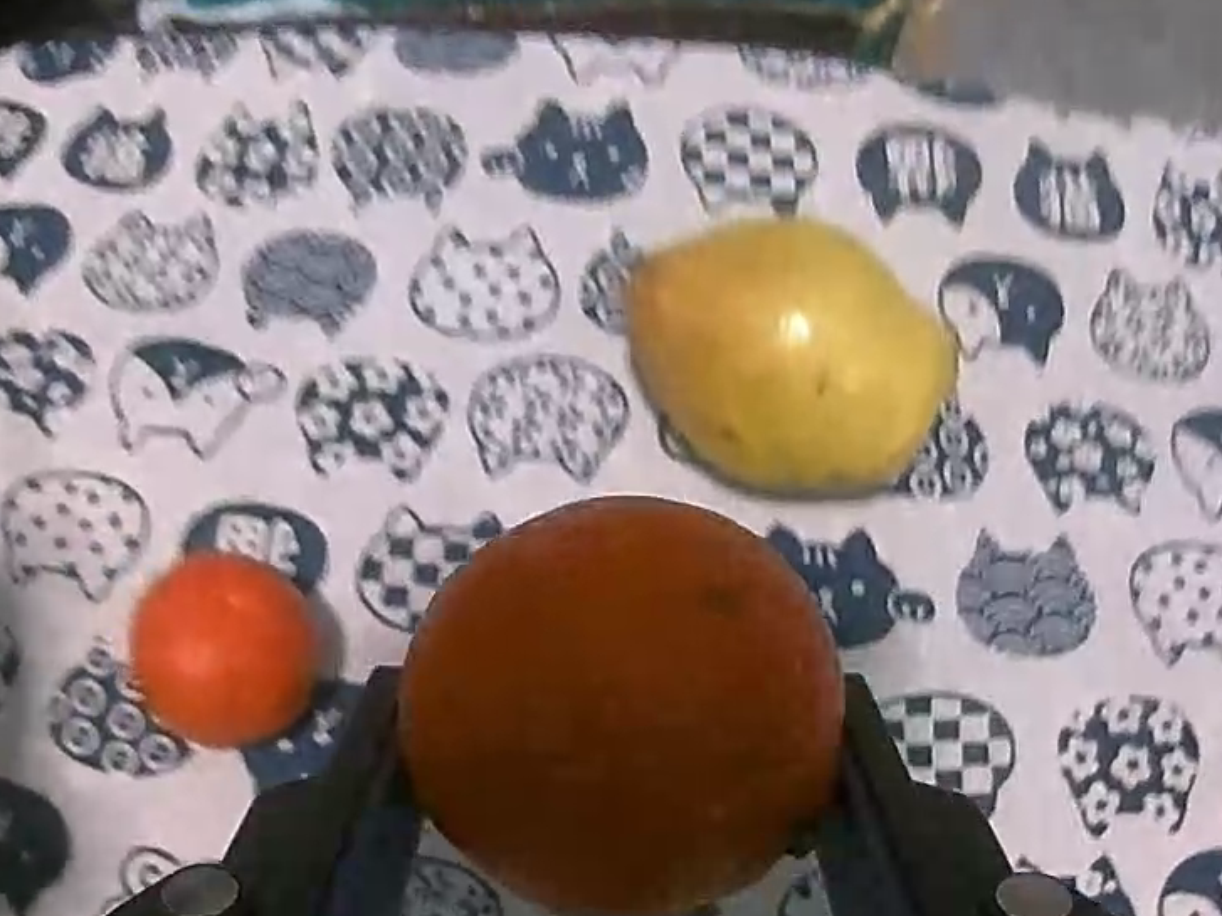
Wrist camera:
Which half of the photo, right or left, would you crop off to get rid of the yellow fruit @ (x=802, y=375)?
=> Right.
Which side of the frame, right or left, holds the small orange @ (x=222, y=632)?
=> Left.
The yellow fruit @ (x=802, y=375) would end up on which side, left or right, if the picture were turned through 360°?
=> Right.
